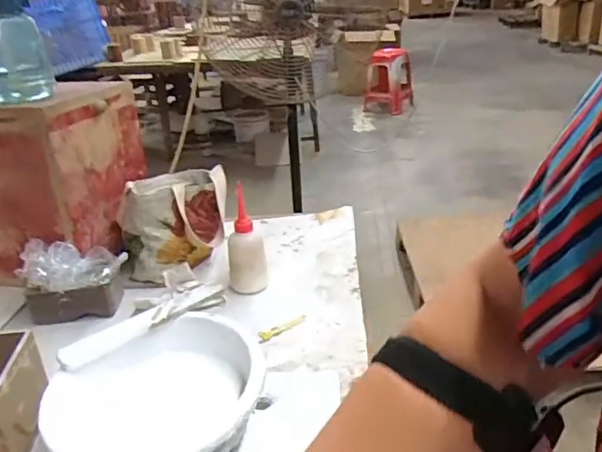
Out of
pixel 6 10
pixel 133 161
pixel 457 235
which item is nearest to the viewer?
pixel 6 10

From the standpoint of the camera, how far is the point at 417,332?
0.292 metres

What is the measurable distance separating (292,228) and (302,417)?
1.711 ft

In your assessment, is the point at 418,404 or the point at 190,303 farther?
the point at 190,303

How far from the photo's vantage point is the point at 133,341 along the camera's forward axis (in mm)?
611

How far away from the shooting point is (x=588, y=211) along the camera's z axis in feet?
0.638

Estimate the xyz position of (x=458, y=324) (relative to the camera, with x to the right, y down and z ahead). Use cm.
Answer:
(8.7, 5.4, 28.7)

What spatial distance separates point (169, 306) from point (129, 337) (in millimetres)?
59

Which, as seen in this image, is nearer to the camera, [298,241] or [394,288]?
[298,241]

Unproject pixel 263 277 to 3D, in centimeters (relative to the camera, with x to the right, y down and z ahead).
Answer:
(-6.0, 8.3, 84.7)

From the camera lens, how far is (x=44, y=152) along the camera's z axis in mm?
780

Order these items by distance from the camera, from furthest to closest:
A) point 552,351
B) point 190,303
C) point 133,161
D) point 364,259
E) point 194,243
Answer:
point 364,259
point 133,161
point 194,243
point 190,303
point 552,351

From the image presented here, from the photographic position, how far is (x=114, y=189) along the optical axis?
0.935 m

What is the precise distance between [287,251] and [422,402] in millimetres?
732

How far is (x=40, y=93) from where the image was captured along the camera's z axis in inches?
31.79

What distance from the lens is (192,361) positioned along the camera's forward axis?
631mm

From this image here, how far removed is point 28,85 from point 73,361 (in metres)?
0.472

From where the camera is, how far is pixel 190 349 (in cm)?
63.9

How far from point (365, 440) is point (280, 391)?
379 mm

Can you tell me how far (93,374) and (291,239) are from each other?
510 millimetres

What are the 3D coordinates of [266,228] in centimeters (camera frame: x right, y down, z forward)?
(-7.1, 0.5, 109.1)

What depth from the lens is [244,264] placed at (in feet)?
2.745

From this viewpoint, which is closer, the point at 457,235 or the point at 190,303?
the point at 190,303
